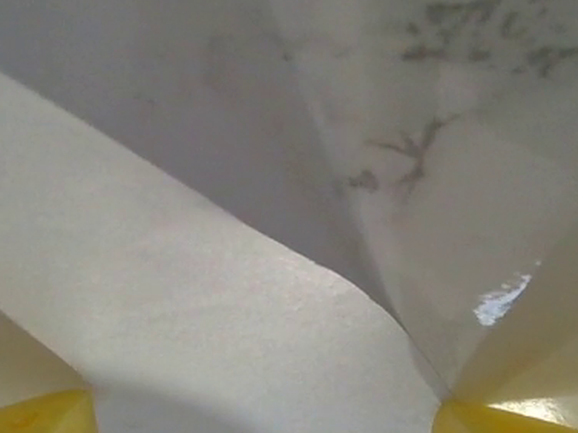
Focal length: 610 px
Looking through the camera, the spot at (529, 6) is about 5.1 cm away.
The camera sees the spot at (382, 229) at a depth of 7.2 cm.
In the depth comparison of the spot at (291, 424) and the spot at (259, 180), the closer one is the spot at (259, 180).
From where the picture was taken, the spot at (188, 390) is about 9.1 cm away.
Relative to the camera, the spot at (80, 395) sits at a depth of 8.8 cm.
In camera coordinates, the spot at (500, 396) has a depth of 8.3 cm.
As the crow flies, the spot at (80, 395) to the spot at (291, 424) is 3.3 cm.
